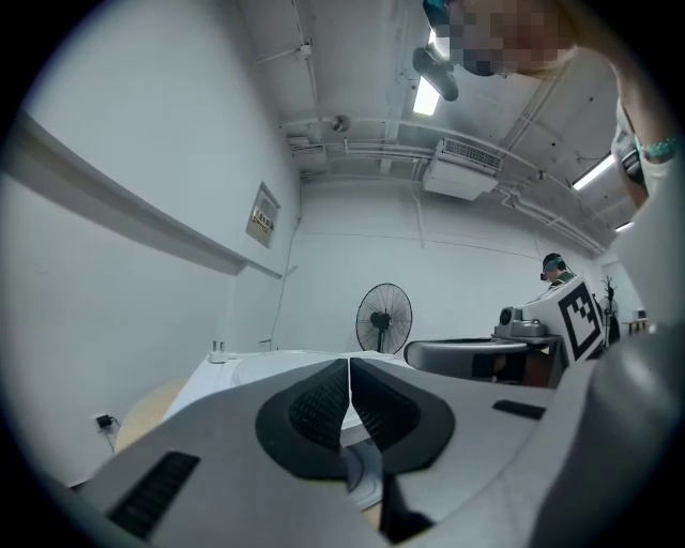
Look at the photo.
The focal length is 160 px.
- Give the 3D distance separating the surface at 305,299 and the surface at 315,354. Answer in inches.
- Close to 64.0 in.
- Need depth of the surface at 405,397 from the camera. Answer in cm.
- Roughly 6.0 cm.
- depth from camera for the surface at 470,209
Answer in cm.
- Somewhere near 210.2 cm.
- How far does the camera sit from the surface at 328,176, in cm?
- About 220.2 cm from the camera.
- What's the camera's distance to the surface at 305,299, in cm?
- About 195.9 cm from the camera.
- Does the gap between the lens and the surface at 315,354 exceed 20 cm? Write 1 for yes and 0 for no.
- 1
